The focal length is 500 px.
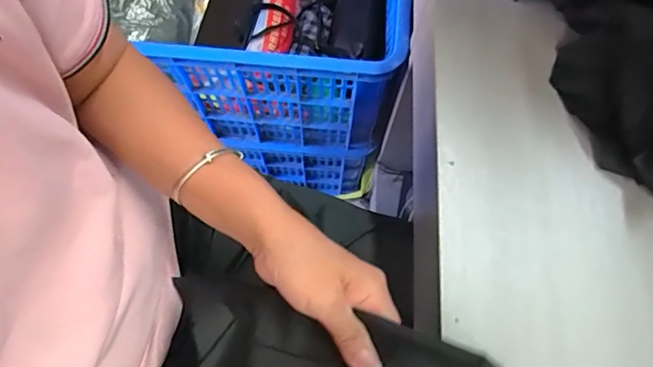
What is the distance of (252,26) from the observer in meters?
0.820

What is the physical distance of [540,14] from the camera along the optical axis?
469mm

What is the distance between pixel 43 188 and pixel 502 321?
1.090ft

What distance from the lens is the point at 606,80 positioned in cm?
42.6

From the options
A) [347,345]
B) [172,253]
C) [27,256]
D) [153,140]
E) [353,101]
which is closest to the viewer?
[27,256]

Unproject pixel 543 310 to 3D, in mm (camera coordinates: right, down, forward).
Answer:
(172, 100, 393)

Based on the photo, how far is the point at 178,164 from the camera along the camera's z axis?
0.407 metres

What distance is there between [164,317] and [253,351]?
122 mm

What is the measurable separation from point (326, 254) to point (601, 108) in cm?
27.6

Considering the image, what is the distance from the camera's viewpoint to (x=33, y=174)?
0.279 m

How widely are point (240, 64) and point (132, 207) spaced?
27.0 cm

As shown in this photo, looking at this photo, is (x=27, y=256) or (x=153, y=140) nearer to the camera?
(x=27, y=256)

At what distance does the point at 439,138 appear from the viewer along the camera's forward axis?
437 millimetres

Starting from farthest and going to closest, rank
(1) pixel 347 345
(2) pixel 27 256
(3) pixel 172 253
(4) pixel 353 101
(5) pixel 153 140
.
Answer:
(4) pixel 353 101 > (3) pixel 172 253 > (5) pixel 153 140 > (1) pixel 347 345 > (2) pixel 27 256

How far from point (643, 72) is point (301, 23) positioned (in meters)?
0.594

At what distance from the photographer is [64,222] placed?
0.316m

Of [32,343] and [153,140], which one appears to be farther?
[153,140]

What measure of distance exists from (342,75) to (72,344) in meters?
0.424

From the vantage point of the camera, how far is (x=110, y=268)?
361 mm

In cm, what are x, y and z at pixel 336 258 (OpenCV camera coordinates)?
(0.8, 5.3, 35.6)

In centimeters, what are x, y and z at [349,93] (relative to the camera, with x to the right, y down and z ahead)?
(3.4, -13.0, 70.1)

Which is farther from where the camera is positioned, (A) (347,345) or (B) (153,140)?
(B) (153,140)

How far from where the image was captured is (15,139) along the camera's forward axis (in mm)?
261
